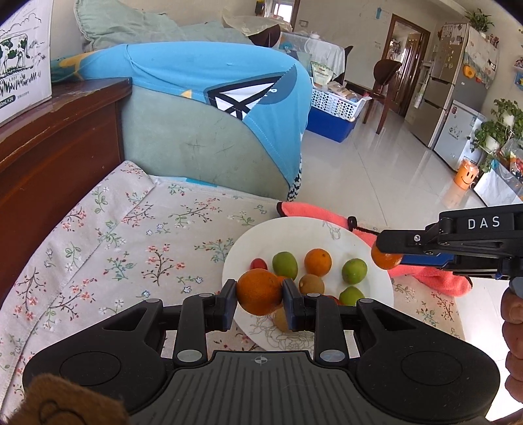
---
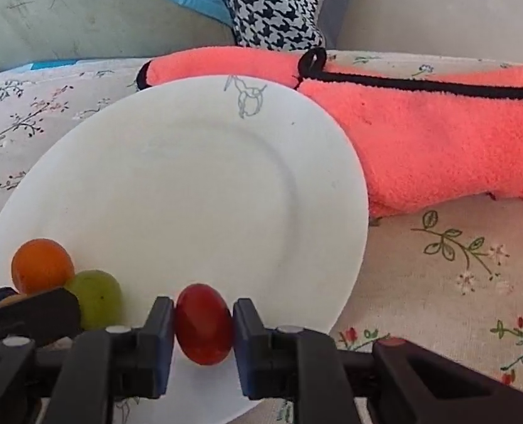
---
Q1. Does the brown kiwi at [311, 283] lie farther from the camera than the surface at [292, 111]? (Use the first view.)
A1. no

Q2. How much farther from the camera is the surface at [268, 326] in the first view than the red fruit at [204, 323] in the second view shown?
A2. 9.6 cm

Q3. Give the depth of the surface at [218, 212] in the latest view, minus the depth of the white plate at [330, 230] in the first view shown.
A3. -11.7 cm

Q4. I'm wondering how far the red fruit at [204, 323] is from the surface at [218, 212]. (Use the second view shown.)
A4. approx. 9.6 cm

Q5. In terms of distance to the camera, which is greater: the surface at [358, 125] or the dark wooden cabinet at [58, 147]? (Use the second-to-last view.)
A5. the surface at [358, 125]

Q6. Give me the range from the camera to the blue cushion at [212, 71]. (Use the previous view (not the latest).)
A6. approx. 30.4 cm

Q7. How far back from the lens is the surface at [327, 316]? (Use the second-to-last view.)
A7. approx. 8.4 cm

